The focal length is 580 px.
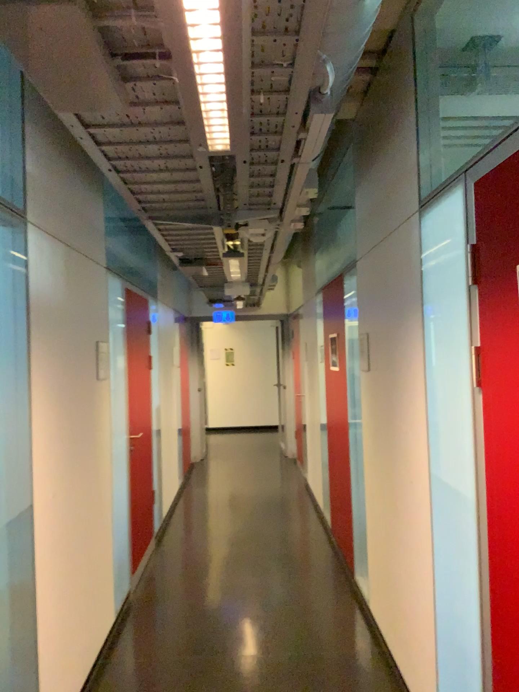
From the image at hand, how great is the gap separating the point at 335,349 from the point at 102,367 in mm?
1746

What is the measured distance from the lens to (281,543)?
187 inches

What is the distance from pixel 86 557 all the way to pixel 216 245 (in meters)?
2.00

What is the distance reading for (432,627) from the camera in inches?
85.3

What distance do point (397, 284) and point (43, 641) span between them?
204 centimetres

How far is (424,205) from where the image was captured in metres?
2.19

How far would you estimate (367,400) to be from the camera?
10.6 ft

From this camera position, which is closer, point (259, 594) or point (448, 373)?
point (448, 373)

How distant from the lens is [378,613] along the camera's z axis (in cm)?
304

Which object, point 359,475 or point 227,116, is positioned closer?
point 227,116

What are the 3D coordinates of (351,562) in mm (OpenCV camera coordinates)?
(627, 1509, 3918)

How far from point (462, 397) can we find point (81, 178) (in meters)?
2.19

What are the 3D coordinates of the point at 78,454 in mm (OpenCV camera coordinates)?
(-867, 558, 2801)

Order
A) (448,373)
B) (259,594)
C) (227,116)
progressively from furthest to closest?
(259,594), (448,373), (227,116)

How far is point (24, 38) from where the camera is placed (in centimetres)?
115

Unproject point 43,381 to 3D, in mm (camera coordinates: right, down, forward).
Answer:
(-859, 170, 2320)

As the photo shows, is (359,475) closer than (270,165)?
No

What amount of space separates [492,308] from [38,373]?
1652mm

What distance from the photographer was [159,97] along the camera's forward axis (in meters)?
1.59

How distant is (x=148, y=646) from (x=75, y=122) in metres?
2.76

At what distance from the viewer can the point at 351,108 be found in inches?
132

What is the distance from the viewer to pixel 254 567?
14.0ft

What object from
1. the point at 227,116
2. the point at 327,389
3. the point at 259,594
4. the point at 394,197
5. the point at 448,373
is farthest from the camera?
the point at 327,389
